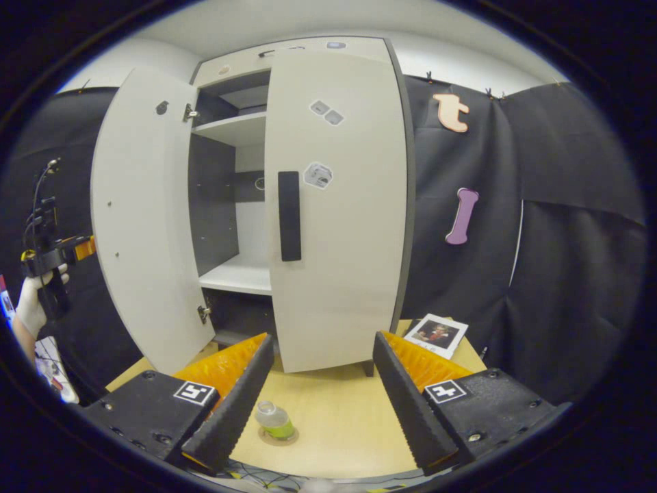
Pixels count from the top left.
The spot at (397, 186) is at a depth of 37.5 centimeters.
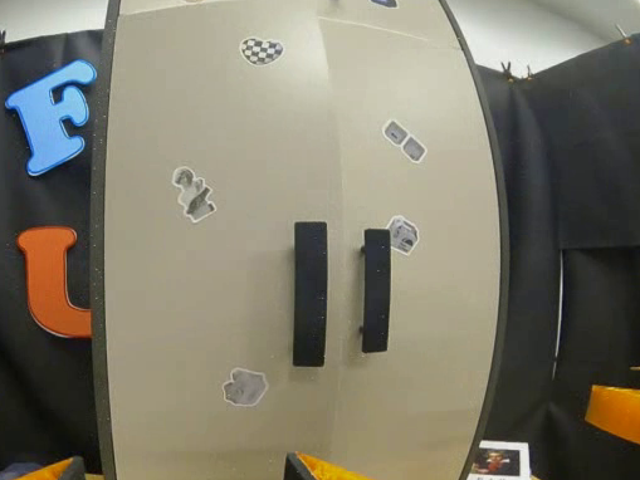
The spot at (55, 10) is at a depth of 113.8 centimeters.
